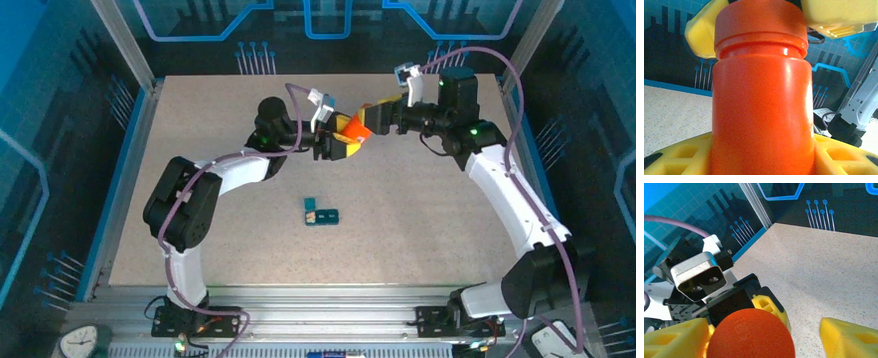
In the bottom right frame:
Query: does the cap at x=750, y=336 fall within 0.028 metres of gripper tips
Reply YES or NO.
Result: YES
